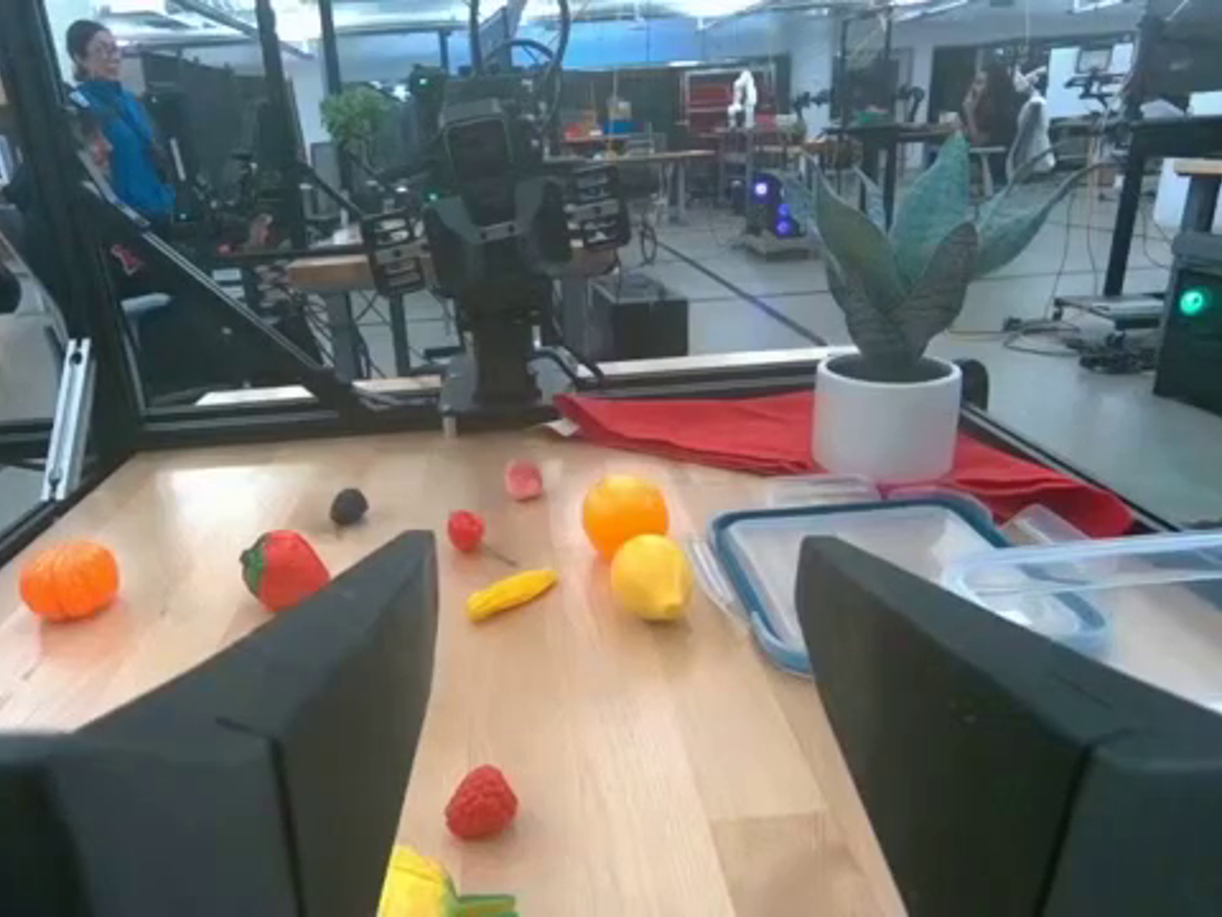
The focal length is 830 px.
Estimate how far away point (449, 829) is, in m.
0.313
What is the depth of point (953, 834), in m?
0.074
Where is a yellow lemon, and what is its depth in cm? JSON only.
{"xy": [653, 564], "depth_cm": 43.4}
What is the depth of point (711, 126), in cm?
414.6
